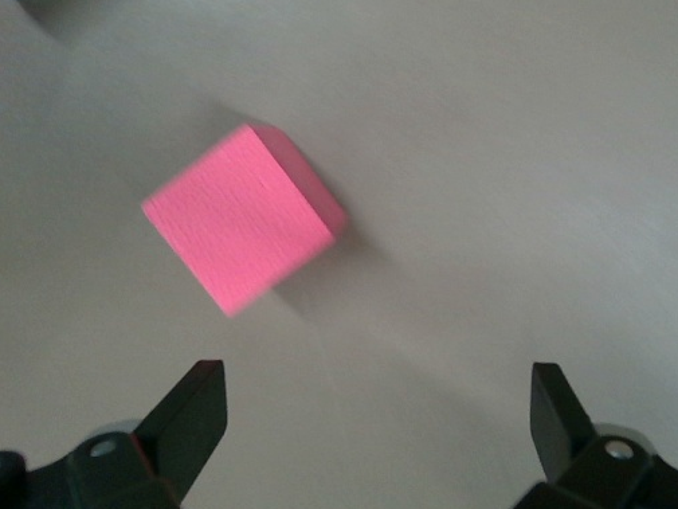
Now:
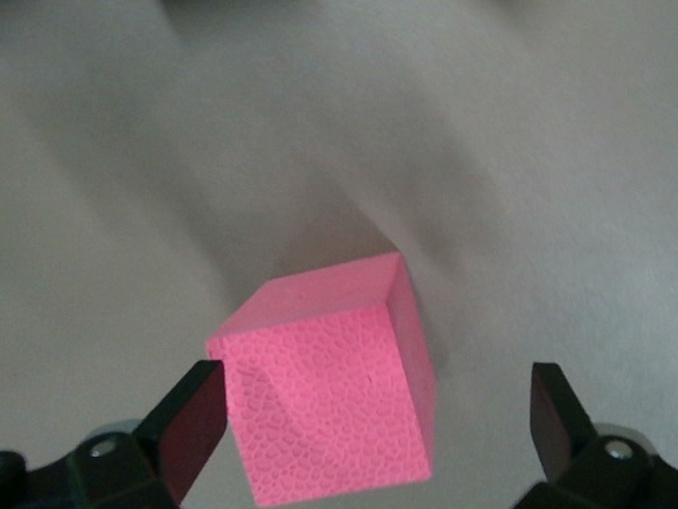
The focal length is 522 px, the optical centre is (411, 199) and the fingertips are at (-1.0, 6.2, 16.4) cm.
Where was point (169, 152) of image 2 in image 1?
[82, 124]
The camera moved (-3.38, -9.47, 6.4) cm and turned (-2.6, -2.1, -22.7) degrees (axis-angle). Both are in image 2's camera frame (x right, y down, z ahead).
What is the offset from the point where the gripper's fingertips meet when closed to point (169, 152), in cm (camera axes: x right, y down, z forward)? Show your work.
In image 1: (82, 124)
Lens distortion: small
Without the rotation = (82, 124) rotated by (2.6, 2.1, 22.7) degrees = (162, -15)
Disparity in y = -15 - 152 = -167 px
Pixels from centre = -15 - 199 = -214 px
Depth = (focal length * move down - pixels from centre * move ahead) / disparity = (522 * (-9.47) - (-214) * 6.4) / (-167) = (-4943.34 - (-1369.6)) / (-167) = -3573.74 / (-167) = 21.4 cm
Right of the camera = (x - centre x) * depth / focal length = (169 - 411) * 21.4 / 522 = -9.9 cm
Down from the camera = (y - centre y) * depth / focal length = (152 - 199) * 21.4 / 522 = -1.9 cm
Offset = (right, down, depth) - fingertips = (-9.9, -1.9, 21.4) - (-1.0, 6.2, 16.4) = (-8.9, -8.1, 5.0) cm
Between the fingers? no
